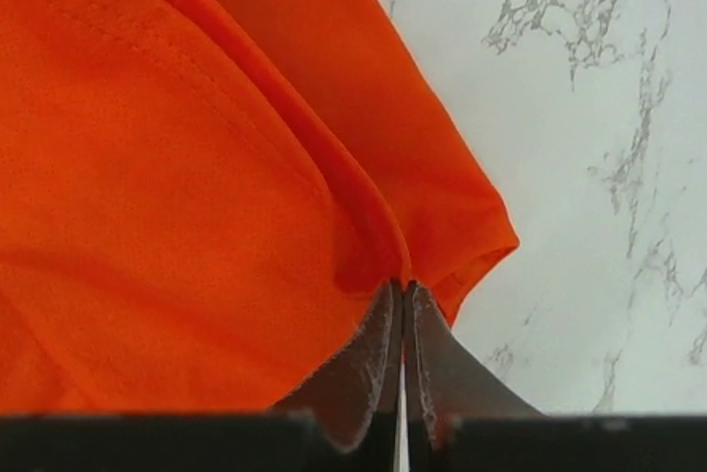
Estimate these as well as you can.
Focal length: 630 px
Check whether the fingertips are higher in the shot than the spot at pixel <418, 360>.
yes
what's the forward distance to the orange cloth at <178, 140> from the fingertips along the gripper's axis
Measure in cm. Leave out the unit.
6.5
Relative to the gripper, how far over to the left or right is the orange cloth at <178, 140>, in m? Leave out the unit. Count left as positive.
+0.071
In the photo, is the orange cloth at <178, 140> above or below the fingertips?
above
